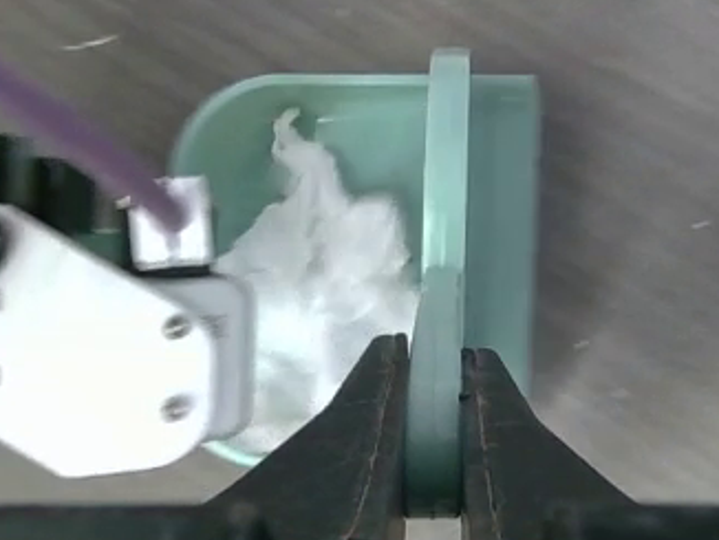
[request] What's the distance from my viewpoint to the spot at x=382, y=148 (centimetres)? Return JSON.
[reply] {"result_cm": 30.8}
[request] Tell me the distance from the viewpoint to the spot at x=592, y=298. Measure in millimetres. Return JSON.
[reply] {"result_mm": 294}
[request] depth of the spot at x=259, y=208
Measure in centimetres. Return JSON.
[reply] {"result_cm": 32.0}
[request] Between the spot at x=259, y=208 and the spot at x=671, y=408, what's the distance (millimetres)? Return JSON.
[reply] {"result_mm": 162}
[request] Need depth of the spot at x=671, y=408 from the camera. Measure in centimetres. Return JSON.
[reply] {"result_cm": 28.3}
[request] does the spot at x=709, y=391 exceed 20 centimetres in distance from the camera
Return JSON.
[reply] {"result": true}
